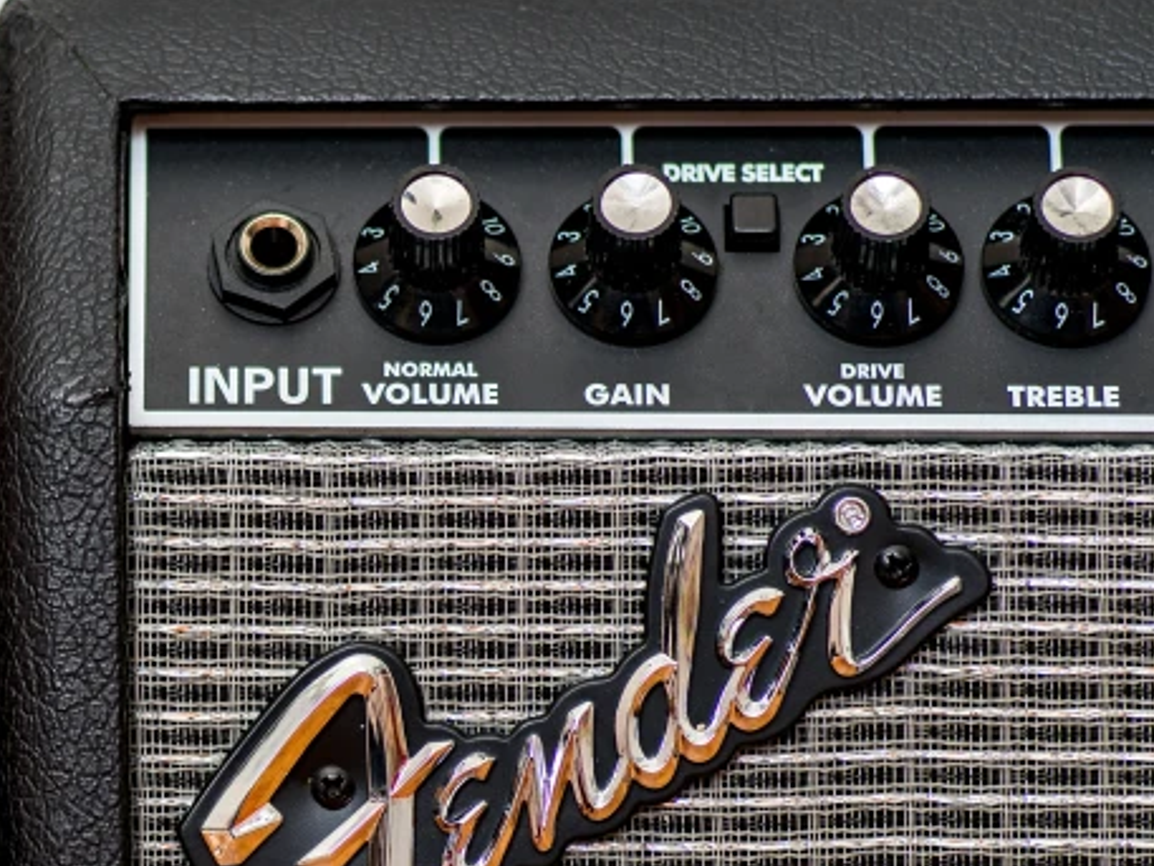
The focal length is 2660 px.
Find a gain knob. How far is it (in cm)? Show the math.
Pixel: (632, 261)
Endpoints: (622, 167), (642, 344)
Size in pixels = sqrt((642 - 622)^2 + (344 - 167)^2) = 178 px
True size: about 2.6 cm
Distance from the camera = focal length * true size / size in pixels = 2660 * 2.6 / 178 = 38.9 cm
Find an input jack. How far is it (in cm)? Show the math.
Pixel: (273, 263)
Endpoints: (210, 261), (339, 271)
Size in pixels = sqrt((339 - 210)^2 + (271 - 261)^2) = 129 px
True size: about 1.9 cm
Distance from the camera = focal length * true size / size in pixels = 2660 * 1.9 / 129 = 39.2 cm
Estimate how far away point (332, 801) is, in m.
0.38
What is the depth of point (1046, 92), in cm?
39.7
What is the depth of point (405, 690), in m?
0.39
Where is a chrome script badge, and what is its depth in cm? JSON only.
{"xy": [561, 761], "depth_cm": 38.3}
